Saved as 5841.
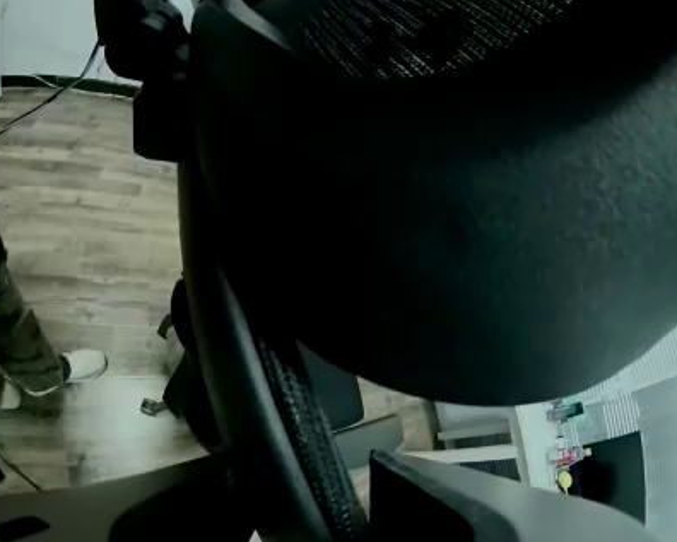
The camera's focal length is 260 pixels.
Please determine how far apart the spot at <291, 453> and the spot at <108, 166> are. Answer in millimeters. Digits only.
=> 1708
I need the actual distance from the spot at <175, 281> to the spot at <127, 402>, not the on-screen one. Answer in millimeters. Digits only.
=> 554
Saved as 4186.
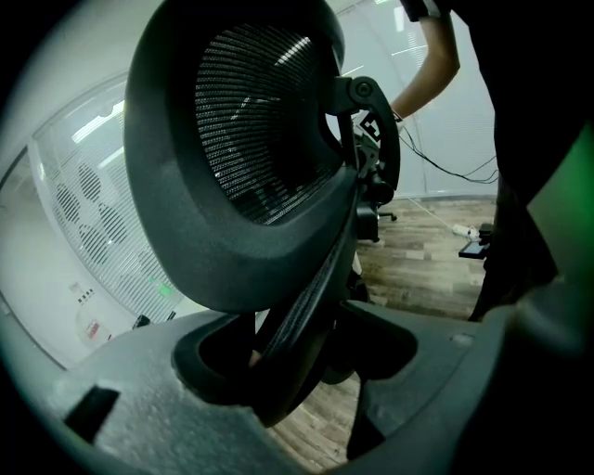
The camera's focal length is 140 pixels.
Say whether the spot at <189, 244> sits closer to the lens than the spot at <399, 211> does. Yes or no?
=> Yes
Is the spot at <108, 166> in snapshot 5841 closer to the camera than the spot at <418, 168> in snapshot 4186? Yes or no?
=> Yes
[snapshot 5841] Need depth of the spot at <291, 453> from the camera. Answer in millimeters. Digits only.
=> 66
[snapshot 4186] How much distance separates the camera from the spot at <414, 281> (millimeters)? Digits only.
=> 859
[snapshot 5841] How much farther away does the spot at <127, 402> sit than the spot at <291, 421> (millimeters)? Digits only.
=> 592
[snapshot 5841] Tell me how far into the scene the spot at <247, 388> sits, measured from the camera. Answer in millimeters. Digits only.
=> 72
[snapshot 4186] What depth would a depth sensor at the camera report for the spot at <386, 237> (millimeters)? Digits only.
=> 1323
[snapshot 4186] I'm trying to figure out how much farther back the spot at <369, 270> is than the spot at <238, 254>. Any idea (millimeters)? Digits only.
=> 1100
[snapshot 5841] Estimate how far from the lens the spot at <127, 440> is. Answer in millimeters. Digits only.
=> 593
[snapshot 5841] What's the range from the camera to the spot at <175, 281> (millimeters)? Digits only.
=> 1026
